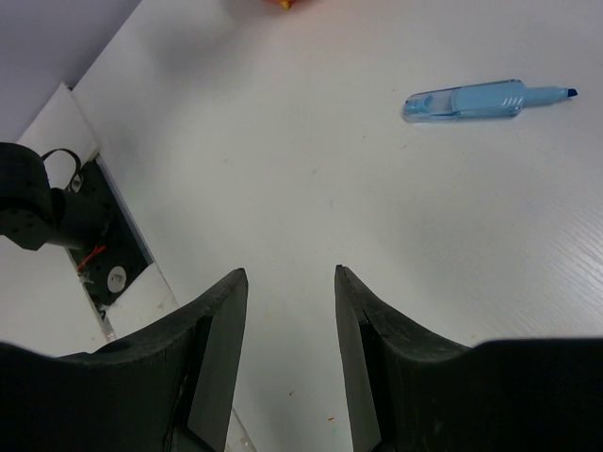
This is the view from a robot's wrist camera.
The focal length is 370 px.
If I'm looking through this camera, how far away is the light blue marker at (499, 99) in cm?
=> 26.3
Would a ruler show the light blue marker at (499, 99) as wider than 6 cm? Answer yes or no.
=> no
